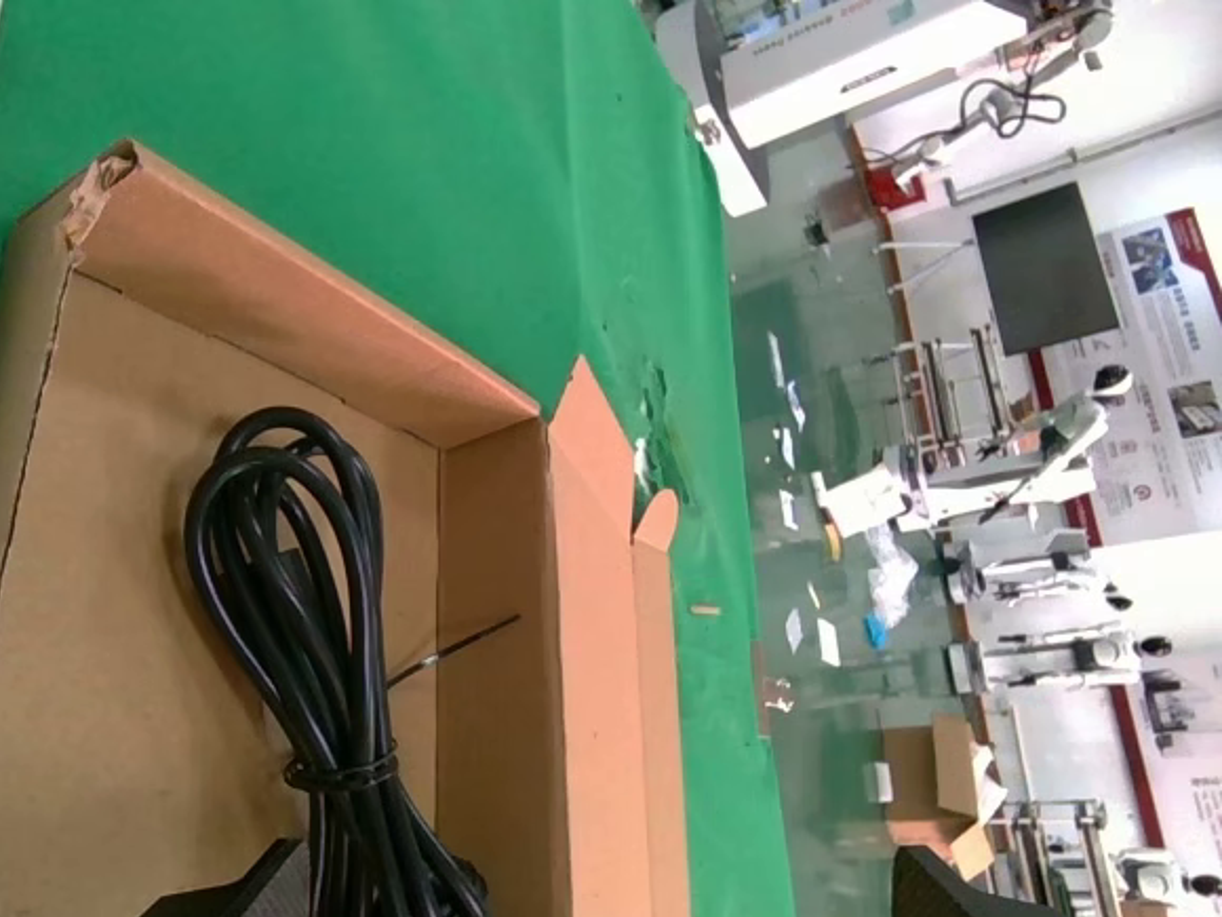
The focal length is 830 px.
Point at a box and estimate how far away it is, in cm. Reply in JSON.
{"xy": [942, 806], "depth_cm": 357.0}
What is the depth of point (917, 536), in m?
5.637
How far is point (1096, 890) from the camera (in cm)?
518.1
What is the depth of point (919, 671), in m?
4.949
